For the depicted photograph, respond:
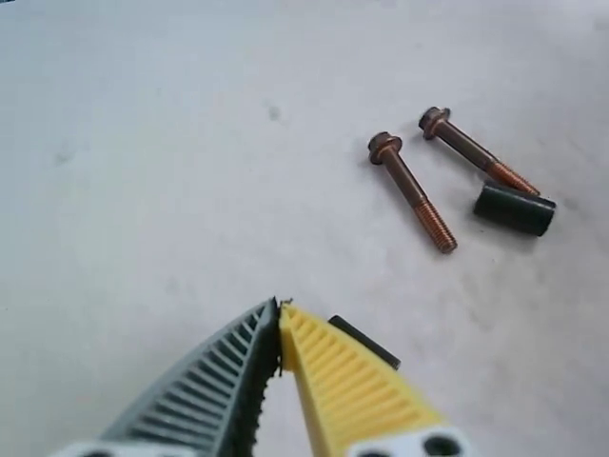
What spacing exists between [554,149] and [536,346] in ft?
0.379

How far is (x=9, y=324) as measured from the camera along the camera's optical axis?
219 millimetres

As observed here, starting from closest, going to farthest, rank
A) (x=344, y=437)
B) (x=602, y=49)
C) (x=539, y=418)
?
(x=344, y=437), (x=539, y=418), (x=602, y=49)

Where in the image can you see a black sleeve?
[366,344]

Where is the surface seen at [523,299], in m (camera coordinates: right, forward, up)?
(0.100, 0.198, -0.032)

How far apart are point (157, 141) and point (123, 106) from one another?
50 mm

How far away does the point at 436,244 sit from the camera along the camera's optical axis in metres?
0.214

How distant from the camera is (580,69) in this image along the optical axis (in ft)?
0.887

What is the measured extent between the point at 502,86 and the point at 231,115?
0.173 m

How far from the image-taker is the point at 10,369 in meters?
0.206

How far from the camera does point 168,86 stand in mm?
307

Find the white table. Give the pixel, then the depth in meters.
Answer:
[144, 190], 0.256 meters

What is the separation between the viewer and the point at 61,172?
0.894ft

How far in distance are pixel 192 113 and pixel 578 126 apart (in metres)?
0.236

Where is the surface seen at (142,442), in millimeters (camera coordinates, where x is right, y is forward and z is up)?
(-29, 77, -38)

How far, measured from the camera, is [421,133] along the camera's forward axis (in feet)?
0.841

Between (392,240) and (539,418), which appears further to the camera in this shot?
(392,240)

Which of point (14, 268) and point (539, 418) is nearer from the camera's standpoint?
point (539, 418)

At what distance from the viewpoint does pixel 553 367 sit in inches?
7.15
